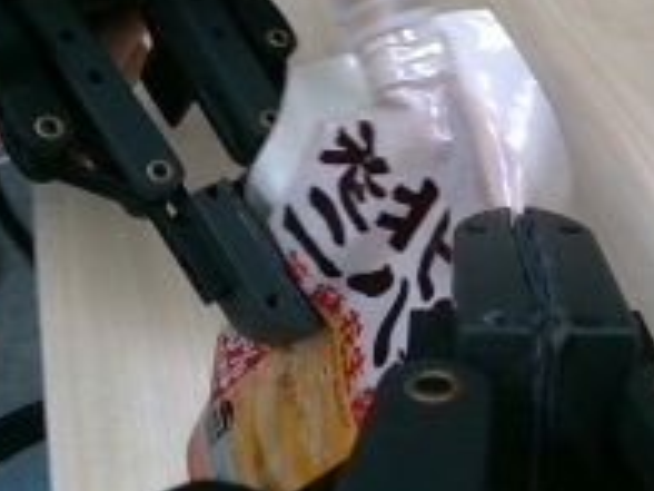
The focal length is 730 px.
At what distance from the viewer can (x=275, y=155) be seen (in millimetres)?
168

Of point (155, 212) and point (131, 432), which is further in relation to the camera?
point (131, 432)

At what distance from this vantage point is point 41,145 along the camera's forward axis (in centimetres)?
15.9

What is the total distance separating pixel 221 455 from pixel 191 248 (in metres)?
0.050

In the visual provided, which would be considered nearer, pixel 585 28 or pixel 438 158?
pixel 438 158

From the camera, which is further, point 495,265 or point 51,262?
point 51,262

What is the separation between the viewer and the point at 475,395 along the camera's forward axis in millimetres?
69

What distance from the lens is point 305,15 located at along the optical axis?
31.0 centimetres

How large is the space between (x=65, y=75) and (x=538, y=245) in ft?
0.380

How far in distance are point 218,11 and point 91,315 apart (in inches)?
5.10

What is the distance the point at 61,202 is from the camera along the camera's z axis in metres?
0.296

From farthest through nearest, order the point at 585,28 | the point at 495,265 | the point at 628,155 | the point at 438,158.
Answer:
the point at 585,28 > the point at 628,155 > the point at 438,158 > the point at 495,265

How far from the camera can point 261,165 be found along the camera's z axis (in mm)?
171

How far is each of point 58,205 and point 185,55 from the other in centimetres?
13.1

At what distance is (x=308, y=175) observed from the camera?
16.1 cm

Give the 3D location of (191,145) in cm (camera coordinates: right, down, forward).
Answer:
(-5.1, -3.9, 29.2)

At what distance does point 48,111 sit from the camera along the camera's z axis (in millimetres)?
162

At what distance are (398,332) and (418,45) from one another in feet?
0.191

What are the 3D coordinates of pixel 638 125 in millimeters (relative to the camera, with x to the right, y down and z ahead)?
(111, -43, 243)

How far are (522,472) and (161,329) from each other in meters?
0.196

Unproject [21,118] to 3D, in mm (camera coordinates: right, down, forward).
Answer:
(-62, -26, 159)

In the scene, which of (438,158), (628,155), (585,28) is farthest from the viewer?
(585,28)

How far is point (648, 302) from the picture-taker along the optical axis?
0.703ft
